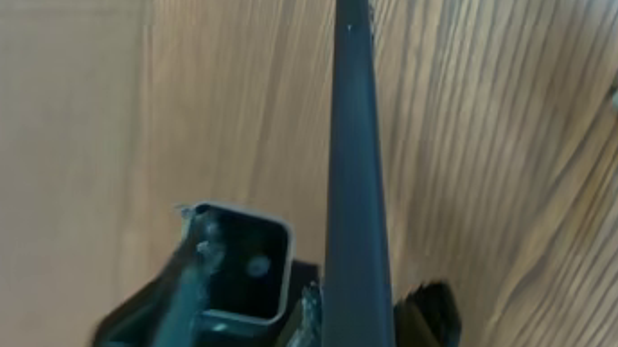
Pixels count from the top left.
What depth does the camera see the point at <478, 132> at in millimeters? Its depth is about 319 mm.
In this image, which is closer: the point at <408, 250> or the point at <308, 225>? The point at <408, 250> is the nearer one.
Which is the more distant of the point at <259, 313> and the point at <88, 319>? The point at <88, 319> is more distant.
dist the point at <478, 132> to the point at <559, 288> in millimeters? Straight line: 95 mm.
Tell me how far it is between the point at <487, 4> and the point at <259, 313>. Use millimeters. Straight line: 195 mm.
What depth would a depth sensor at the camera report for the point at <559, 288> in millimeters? 309 mm.
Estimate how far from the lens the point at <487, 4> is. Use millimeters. 296 mm from the camera.
